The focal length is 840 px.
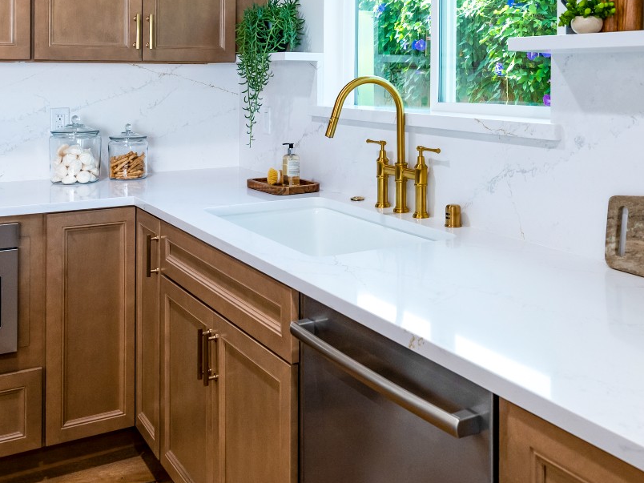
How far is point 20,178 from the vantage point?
341 cm

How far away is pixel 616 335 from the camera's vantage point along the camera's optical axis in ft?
4.48

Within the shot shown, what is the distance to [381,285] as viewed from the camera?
169cm

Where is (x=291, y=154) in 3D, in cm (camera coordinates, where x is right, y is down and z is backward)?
(-10, -32, -304)

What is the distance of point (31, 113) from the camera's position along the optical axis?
11.1 ft

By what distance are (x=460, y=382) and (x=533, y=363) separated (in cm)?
12

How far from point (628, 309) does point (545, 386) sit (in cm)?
47

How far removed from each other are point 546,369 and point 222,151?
276 cm

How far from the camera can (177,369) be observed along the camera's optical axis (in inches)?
103

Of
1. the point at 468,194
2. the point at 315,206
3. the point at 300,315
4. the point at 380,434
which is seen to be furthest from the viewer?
the point at 315,206

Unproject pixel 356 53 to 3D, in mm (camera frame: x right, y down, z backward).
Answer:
(133, -701, -3082)

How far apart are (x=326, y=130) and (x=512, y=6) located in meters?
0.89

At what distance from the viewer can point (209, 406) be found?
2.33 meters

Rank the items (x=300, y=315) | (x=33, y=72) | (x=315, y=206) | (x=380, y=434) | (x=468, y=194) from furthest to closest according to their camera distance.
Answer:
(x=33, y=72)
(x=315, y=206)
(x=468, y=194)
(x=300, y=315)
(x=380, y=434)

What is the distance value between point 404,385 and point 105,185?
7.05 ft

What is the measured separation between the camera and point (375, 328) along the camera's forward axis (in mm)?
1496

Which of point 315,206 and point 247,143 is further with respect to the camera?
point 247,143

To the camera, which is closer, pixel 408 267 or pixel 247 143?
pixel 408 267

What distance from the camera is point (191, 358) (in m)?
2.47

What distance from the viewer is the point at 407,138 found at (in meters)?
2.58

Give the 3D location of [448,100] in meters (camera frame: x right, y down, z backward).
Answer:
(0.40, -0.44, -2.57)

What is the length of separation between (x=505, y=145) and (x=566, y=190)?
0.25 meters
